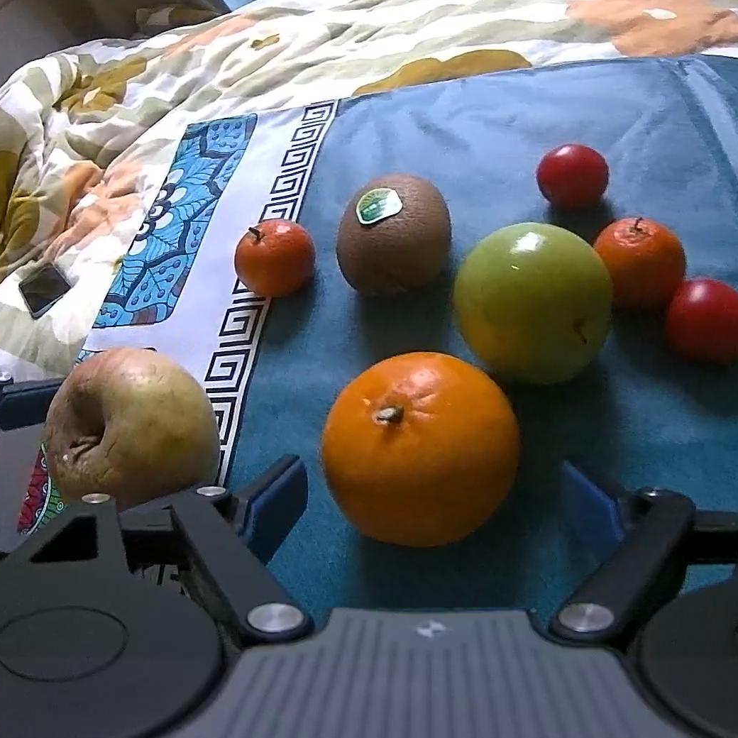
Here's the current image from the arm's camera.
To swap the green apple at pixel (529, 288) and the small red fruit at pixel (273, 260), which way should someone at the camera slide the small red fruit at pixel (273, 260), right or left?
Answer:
right
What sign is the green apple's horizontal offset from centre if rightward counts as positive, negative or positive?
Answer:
positive
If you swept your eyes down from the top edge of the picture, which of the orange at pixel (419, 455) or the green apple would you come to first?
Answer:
the green apple
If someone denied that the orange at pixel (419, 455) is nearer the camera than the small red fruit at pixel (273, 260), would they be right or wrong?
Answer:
wrong
